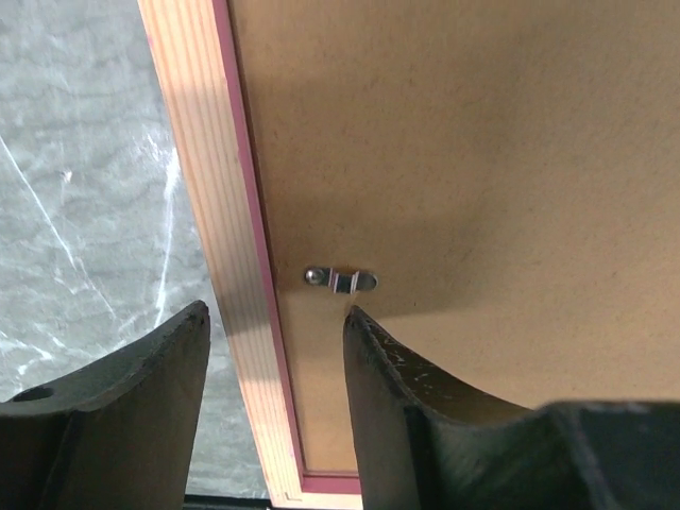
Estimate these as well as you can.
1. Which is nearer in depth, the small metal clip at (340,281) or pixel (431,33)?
pixel (431,33)
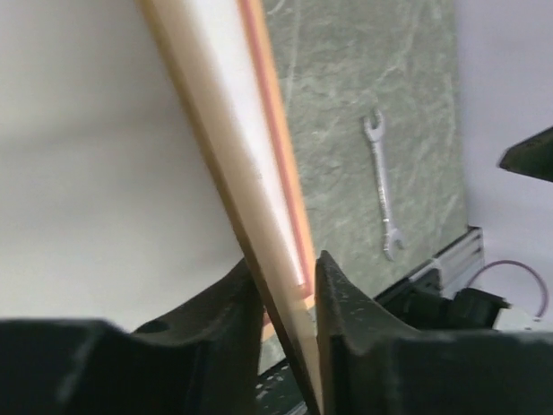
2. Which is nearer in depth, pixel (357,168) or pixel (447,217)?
pixel (357,168)
